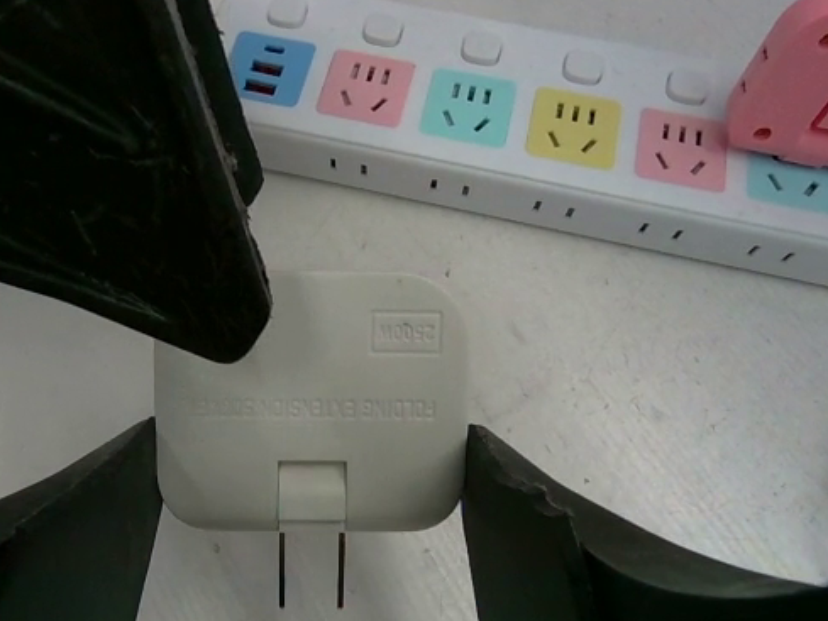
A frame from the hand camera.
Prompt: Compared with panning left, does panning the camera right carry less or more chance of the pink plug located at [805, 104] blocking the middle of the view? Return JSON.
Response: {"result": "more"}

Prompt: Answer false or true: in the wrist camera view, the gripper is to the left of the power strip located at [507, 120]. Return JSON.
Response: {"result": "true"}

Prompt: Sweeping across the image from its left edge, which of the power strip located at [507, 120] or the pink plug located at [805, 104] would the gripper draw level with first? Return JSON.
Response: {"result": "the power strip"}

